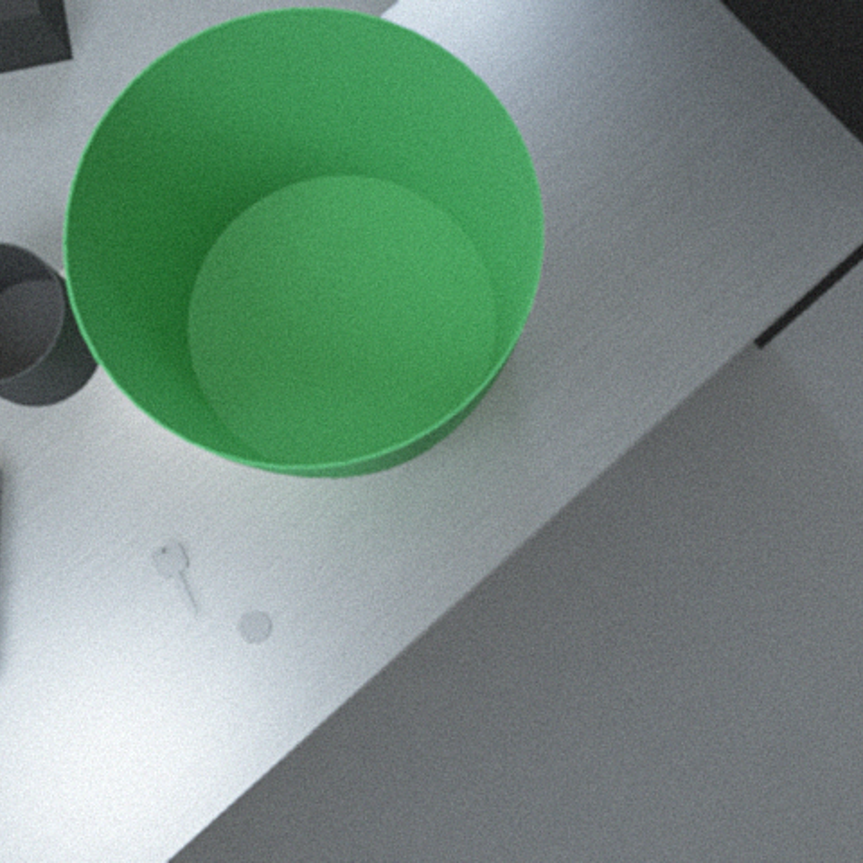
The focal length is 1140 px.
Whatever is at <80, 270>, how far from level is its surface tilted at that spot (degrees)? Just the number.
88

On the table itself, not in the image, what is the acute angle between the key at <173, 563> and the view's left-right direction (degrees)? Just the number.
65

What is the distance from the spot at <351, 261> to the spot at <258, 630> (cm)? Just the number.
23.8

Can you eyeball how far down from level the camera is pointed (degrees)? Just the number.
81

